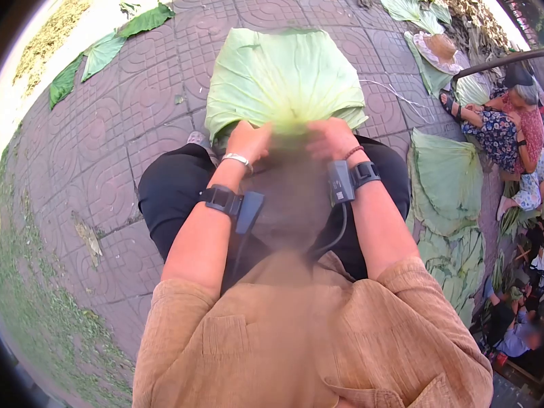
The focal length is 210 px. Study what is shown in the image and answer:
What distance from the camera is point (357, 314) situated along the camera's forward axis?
0.224 meters

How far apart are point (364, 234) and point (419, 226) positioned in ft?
2.608

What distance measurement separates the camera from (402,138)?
2.607ft

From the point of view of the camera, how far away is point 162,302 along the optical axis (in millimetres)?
209

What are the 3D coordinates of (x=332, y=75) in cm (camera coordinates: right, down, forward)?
(14.7, -33.0, 44.4)

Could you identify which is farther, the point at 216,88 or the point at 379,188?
the point at 216,88

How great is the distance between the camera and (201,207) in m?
0.297

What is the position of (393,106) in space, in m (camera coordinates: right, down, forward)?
(0.556, -0.459, 0.775)

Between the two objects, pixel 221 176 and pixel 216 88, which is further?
pixel 216 88

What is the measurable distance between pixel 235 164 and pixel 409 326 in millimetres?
321

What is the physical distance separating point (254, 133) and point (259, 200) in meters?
0.120

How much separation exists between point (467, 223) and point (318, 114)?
3.885 feet

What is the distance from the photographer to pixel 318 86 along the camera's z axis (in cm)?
43.1

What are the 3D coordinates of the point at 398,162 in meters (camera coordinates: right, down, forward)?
(0.245, -0.083, 0.348)

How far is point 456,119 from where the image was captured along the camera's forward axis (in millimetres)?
799

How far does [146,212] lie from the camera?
30.2 centimetres

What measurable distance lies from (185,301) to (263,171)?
0.582m

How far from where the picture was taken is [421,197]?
81.2 centimetres

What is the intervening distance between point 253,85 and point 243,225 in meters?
0.323

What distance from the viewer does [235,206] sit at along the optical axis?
12.54 inches
